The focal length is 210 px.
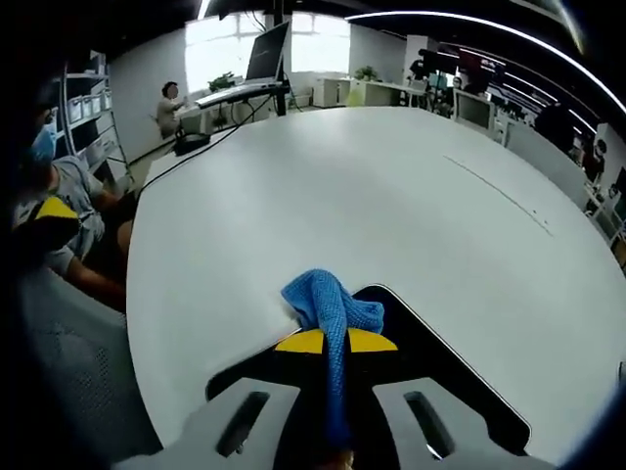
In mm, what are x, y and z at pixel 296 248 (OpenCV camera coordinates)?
(-26, 11, 184)

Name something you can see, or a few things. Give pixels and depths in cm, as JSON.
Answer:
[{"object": "broad white table", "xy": [391, 196], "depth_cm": 24.6}]

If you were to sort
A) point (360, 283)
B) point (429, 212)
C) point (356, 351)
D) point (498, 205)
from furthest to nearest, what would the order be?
point (498, 205) > point (429, 212) > point (360, 283) > point (356, 351)

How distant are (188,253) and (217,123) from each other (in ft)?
7.911

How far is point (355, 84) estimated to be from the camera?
306.4 cm

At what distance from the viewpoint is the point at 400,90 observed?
3.390 metres

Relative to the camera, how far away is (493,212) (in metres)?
0.234

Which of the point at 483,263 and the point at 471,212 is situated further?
the point at 471,212

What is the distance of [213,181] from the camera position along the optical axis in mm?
275

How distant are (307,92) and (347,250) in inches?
203.22

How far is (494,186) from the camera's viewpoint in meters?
0.297

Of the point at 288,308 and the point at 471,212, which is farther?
the point at 471,212

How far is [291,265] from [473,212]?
0.248 meters

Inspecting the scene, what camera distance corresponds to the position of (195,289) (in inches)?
5.85

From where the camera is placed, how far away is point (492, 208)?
0.796 ft

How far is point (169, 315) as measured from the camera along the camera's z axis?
0.128 metres

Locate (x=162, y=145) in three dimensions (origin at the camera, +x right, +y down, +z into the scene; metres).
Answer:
(-3.212, -1.773, 2.783)

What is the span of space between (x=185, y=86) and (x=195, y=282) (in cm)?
463.5
